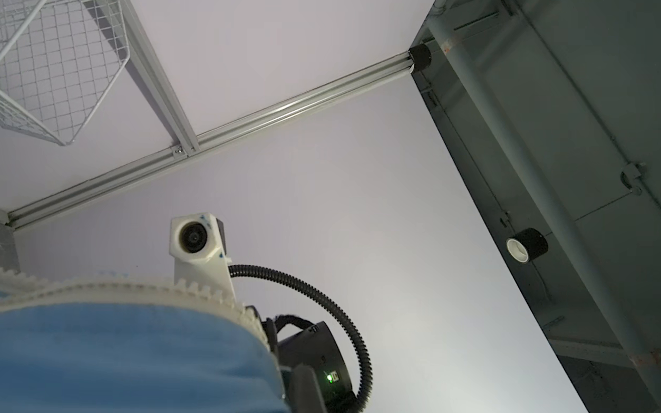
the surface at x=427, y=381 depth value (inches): 30.9
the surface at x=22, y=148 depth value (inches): 19.7
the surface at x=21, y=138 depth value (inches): 18.9
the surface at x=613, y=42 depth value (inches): 92.9
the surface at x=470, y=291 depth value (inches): 32.6
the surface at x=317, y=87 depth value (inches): 31.3
